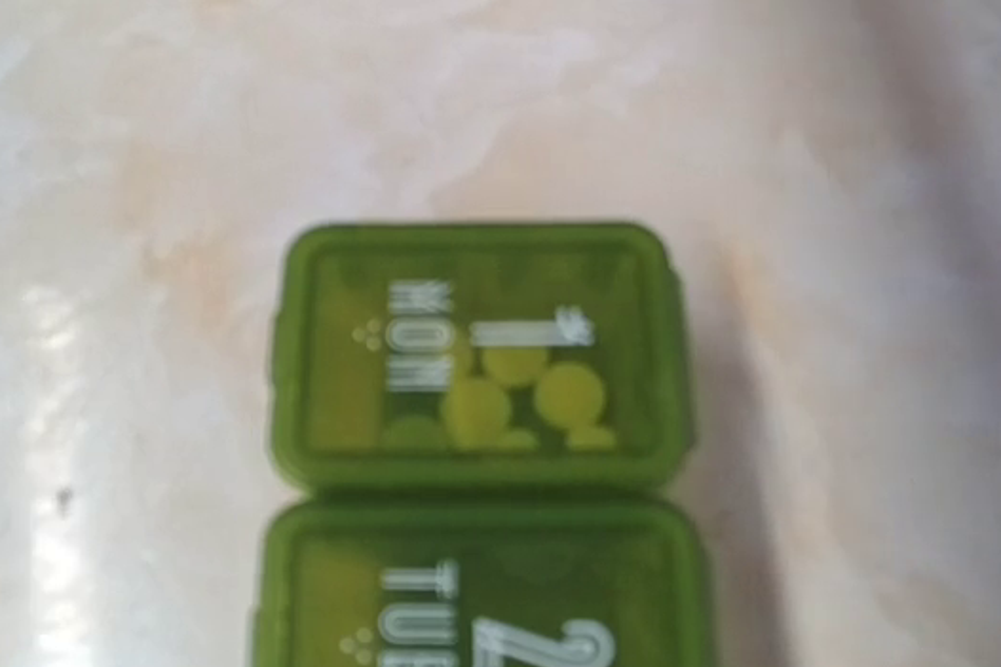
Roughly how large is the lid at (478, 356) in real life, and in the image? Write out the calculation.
Real size ≈ 4.0 cm
Endpoints: (273, 358), (683, 355)
Size in the image = sqrt((683 - 273)^2 + (358 - 355)^2) = 410 px
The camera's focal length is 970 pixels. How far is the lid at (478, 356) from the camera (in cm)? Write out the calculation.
Depth = focal length * real size / size in the image = 970 * 4.0 / 410 = 9.5 cm
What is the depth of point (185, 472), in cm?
11.5
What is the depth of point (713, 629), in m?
0.083
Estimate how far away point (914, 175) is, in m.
0.127
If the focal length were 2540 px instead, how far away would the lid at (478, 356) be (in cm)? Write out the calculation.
Depth = focal length * real size / size in the image = 2540 * 4.0 / 410 = 24.8 cm
